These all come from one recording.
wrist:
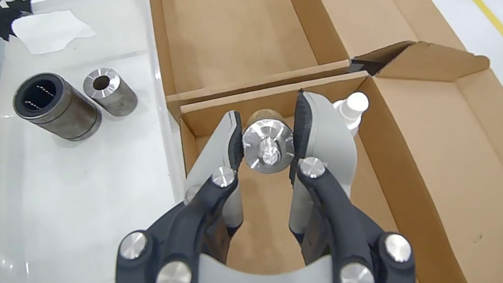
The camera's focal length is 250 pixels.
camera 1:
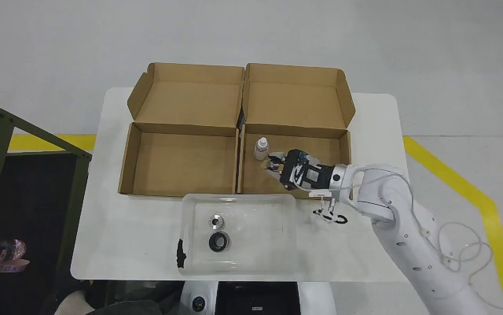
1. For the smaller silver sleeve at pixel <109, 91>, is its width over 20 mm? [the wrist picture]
Yep.
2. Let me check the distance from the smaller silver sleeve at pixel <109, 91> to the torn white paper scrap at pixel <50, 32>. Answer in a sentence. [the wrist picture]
The segment joining the smaller silver sleeve at pixel <109, 91> and the torn white paper scrap at pixel <50, 32> has a length of 103 mm.
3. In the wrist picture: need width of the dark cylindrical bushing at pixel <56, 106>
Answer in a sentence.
The physical width of the dark cylindrical bushing at pixel <56, 106> comes out to 52 mm.
